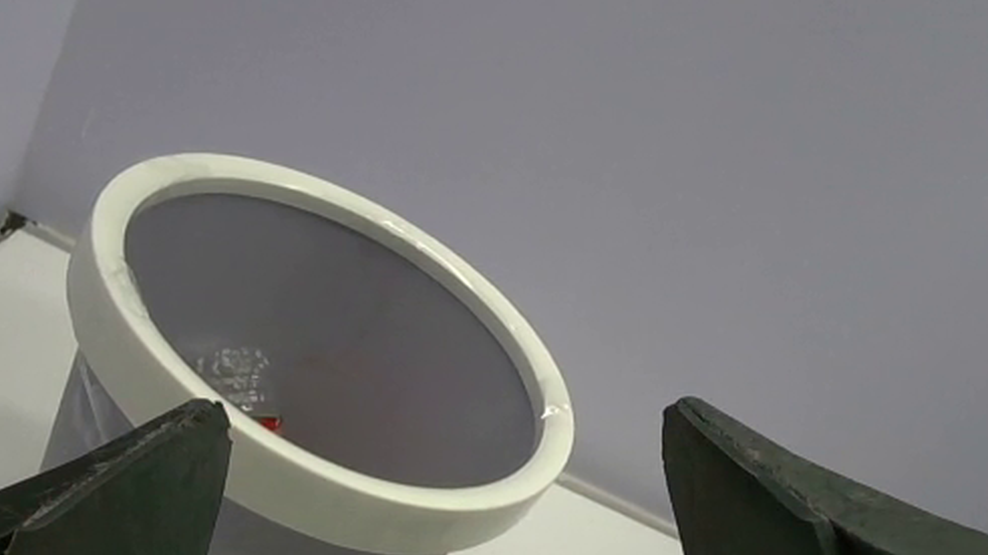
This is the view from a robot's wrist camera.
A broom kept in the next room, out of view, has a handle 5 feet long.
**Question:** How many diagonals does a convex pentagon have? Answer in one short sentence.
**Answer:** A convex pentagon has five diagonals.

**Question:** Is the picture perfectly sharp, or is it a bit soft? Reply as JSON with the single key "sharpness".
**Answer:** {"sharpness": "a bit soft"}

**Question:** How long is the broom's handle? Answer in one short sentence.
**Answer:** The broom's handle is 5 feet long.

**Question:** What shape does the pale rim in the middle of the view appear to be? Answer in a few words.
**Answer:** A tilted oval ring

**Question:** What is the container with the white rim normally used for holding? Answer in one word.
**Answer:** Trash

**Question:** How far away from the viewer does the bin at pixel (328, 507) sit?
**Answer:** Its depth is about 0.283 m.

